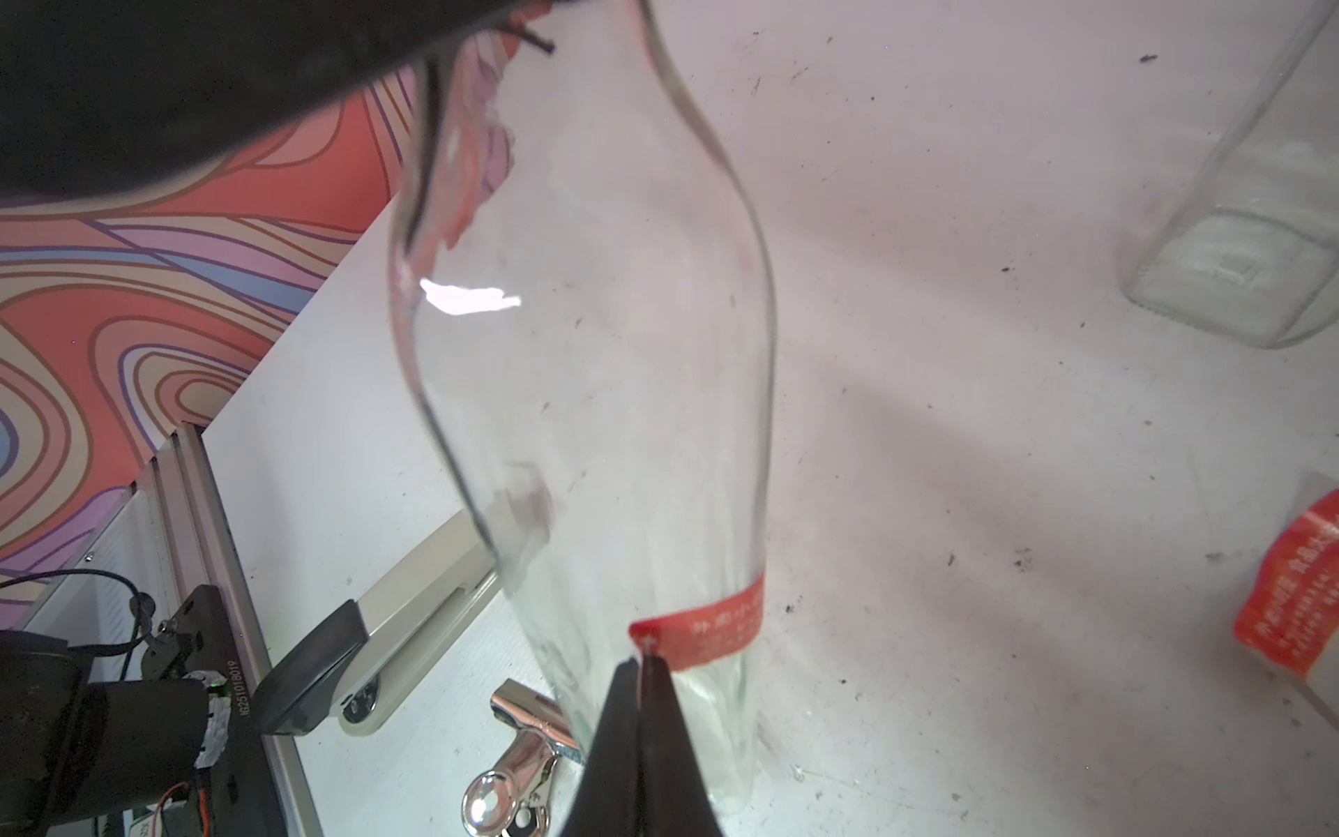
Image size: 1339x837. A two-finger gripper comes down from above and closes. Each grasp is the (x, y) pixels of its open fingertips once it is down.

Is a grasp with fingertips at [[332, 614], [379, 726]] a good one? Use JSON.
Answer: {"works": true}

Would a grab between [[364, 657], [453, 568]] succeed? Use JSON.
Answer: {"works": false, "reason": "too_narrow"}

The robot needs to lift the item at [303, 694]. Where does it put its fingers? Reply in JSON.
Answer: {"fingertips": [[353, 745], [354, 596]]}

